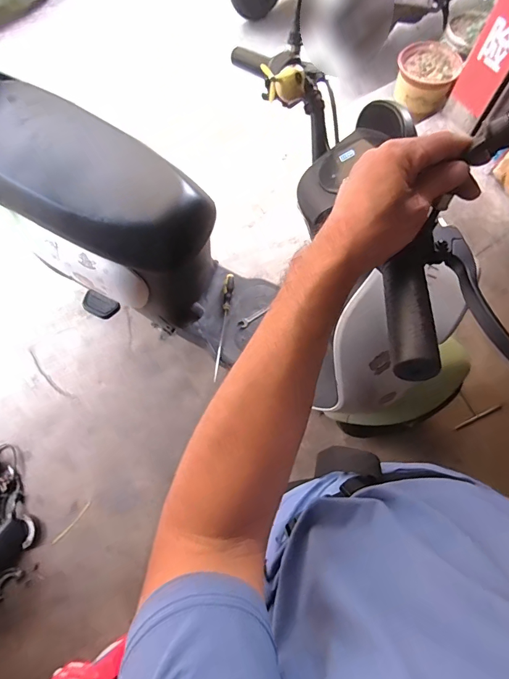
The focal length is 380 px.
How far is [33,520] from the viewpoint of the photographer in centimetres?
129.4

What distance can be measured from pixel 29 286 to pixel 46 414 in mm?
612

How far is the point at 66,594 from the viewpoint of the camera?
1.247 meters

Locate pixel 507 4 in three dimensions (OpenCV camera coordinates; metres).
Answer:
(0.990, -1.310, 1.498)

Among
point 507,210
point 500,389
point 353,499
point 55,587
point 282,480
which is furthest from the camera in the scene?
point 507,210

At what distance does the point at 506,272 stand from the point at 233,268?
3.911 feet

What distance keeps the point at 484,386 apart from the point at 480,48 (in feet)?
4.827

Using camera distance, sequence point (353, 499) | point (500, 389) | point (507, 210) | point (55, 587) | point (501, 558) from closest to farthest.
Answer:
point (501, 558) → point (353, 499) → point (55, 587) → point (500, 389) → point (507, 210)

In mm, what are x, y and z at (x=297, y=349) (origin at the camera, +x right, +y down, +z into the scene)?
(31, 7, 277)

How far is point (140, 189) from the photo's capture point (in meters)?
0.806

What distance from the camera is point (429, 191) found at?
30.3 cm

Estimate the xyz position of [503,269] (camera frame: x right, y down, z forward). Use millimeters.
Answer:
(1092, -307, 1678)

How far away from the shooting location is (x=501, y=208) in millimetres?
1705

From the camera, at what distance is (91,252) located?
88.1cm

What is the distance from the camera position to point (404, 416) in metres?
1.067

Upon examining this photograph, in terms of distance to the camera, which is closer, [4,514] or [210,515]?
[210,515]

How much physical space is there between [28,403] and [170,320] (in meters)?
0.718

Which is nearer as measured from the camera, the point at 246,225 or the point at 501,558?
the point at 501,558

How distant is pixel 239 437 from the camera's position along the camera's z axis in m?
0.258

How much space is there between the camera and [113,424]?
1.323 meters

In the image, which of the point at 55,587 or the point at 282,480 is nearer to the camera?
the point at 282,480

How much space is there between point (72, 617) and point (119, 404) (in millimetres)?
680

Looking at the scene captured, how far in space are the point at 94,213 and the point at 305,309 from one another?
2.266ft
